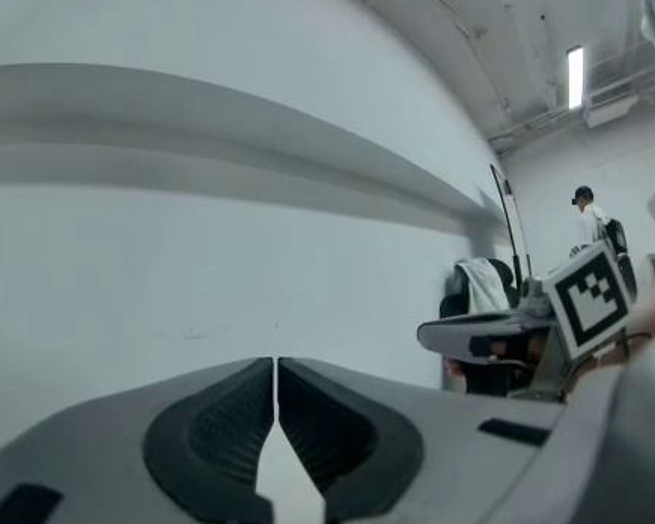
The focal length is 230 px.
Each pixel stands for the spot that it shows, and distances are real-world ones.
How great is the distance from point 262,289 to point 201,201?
9.39 inches

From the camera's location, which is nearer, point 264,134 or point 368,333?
point 264,134

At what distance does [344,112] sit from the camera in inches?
20.40

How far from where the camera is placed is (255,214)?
1.641ft

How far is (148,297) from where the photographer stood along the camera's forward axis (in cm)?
32.6

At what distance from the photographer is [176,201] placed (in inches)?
14.98

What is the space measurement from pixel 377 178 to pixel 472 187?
79.5 centimetres

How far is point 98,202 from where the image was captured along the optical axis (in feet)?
0.900

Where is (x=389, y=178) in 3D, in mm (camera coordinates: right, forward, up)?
(243, 845, 312)

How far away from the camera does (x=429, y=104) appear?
1082 mm

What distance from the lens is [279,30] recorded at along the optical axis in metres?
0.423

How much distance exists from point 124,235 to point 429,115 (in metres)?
1.341

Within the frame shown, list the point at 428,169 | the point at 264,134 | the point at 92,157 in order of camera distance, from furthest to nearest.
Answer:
the point at 428,169, the point at 264,134, the point at 92,157

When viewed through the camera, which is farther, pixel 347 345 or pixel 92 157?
pixel 347 345

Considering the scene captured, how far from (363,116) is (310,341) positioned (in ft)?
2.022

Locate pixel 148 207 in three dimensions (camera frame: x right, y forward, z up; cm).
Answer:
(-34.1, 34.1, 10.4)

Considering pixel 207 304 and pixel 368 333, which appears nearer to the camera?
pixel 207 304

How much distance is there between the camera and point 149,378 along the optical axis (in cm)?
30.6

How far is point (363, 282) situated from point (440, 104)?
1.361 metres

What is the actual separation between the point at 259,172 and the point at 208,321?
377mm

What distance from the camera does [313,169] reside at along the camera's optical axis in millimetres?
653

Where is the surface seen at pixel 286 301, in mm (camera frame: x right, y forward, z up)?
(-92, 523, -95)

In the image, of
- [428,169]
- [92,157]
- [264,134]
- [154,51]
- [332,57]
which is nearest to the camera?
[154,51]
